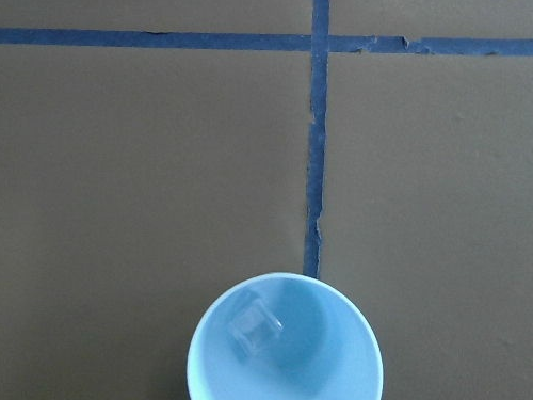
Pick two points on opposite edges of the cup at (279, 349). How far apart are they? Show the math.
Real size ≈ 7.5 cm
Edges: (190, 349), (378, 349)
Size in pixels = 378 − 190 = 188 px
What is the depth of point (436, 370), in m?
0.27
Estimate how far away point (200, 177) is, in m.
0.28
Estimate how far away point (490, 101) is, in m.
0.28
